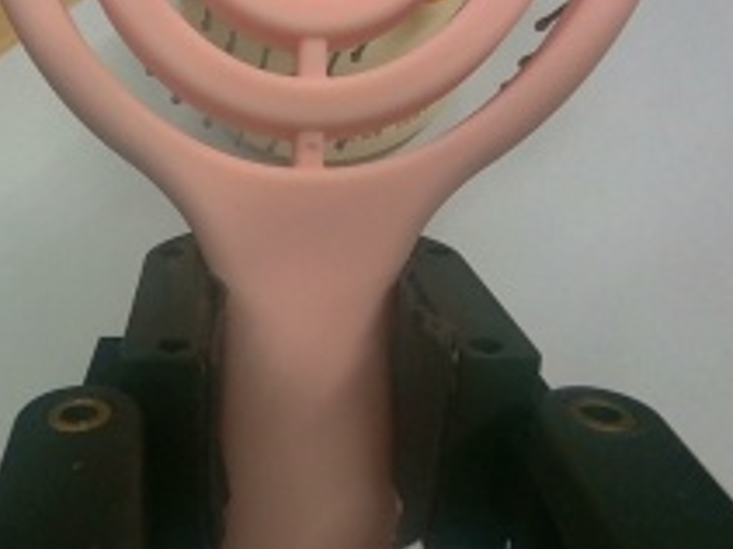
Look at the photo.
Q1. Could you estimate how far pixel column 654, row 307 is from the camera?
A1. 26 centimeters

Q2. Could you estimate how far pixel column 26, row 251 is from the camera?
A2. 27 centimeters

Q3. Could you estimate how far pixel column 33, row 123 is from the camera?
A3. 30 centimeters

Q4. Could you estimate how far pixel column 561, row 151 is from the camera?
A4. 29 centimeters

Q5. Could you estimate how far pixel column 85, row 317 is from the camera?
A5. 26 centimeters

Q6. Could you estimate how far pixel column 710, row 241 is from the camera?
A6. 27 centimeters

